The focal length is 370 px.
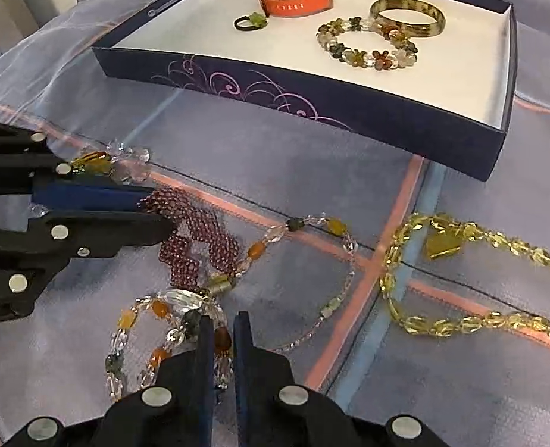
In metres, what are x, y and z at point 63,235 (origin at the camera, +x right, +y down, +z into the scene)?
(-0.079, 0.004, 0.121)

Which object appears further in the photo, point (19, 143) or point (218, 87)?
point (218, 87)

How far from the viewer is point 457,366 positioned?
11.0 centimetres

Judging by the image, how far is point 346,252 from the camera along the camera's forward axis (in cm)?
14.5

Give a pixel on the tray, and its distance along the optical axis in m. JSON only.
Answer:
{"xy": [326, 105], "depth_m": 0.178}

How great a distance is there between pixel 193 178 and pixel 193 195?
0.011m

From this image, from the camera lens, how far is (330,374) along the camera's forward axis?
0.385 ft

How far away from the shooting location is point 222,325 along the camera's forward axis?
0.129 m

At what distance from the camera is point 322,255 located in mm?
145

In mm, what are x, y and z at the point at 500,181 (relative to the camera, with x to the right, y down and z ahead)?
(111, -21, 153)

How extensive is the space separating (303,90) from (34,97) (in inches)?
10.58

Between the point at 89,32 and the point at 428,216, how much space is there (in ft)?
1.324

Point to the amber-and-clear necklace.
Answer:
(160, 309)

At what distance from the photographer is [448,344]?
116 mm

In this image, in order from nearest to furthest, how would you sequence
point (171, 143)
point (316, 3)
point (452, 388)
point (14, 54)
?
1. point (452, 388)
2. point (171, 143)
3. point (316, 3)
4. point (14, 54)

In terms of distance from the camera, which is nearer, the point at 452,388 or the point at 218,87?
the point at 452,388

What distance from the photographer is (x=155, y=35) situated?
285 mm

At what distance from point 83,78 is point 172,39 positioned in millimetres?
88

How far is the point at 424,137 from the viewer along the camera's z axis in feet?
0.520
